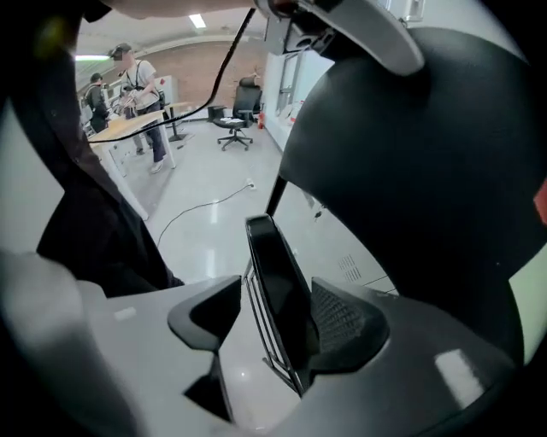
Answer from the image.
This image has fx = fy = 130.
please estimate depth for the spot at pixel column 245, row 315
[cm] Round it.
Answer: 63 centimeters.
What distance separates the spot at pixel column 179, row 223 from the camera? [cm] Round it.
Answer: 95 centimeters.
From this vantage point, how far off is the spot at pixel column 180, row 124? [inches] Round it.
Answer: 107 inches.
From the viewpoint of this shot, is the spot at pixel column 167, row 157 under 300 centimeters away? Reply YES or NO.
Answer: YES.
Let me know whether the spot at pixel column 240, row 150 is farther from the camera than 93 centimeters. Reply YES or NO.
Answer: YES.
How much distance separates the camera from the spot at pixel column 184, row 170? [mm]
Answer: 1412 millimeters.
